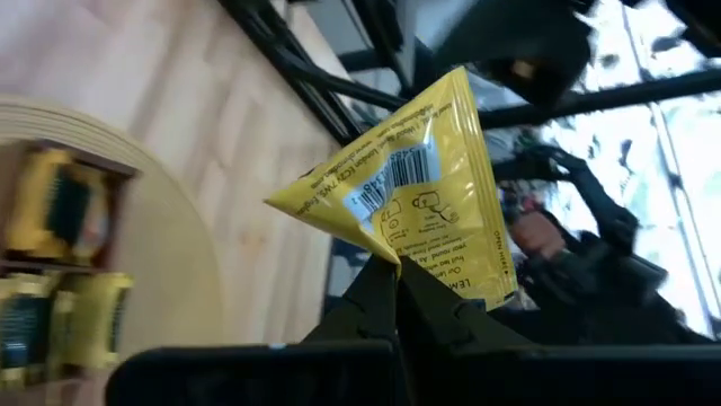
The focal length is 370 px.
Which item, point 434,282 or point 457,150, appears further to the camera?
point 457,150

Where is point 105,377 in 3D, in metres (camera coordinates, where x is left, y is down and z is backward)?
(0.227, 0.150, -0.317)

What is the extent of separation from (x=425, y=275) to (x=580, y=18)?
0.167m

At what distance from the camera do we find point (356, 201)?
0.098 metres

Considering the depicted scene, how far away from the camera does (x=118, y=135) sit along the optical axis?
0.346m

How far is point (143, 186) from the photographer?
0.365 metres

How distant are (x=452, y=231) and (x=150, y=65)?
407 millimetres

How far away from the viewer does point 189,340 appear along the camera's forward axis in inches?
15.71

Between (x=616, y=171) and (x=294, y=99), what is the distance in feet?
12.125

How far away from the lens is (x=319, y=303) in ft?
2.118

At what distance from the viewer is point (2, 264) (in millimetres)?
220

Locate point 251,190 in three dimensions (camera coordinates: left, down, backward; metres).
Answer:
(0.157, -0.023, -0.512)

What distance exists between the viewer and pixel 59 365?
243 millimetres

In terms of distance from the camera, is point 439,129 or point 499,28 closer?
point 439,129

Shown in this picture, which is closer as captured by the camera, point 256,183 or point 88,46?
point 88,46

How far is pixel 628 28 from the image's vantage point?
3.517 m

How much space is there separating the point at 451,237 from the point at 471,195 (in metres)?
0.014

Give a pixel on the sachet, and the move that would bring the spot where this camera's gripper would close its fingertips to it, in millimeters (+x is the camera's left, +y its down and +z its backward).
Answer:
(408, 197), offset (-3, -22, 6)
